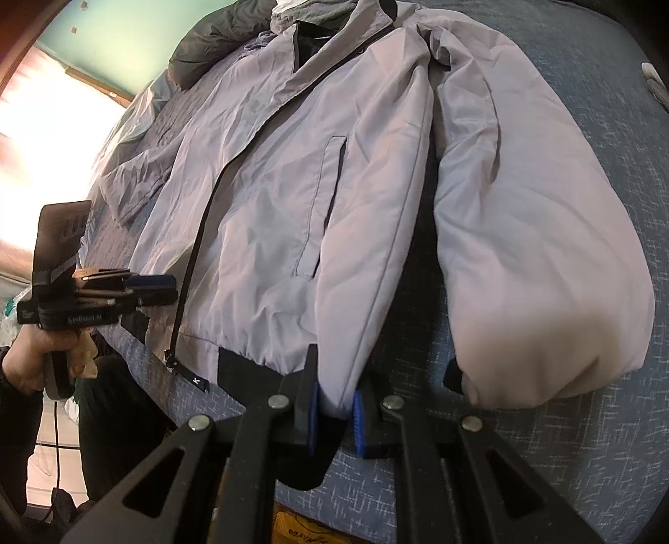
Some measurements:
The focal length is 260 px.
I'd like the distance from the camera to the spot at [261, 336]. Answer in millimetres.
Its depth is about 162 millimetres.
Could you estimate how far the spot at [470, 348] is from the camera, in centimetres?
9.1 centimetres from the camera.
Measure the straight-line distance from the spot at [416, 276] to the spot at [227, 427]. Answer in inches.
Best guess: 4.5 inches.
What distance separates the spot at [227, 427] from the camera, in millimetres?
Somewhere near 69 millimetres.
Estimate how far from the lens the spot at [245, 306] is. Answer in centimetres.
Maybe 17.2 centimetres.
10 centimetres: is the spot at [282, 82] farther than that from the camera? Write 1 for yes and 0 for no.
1
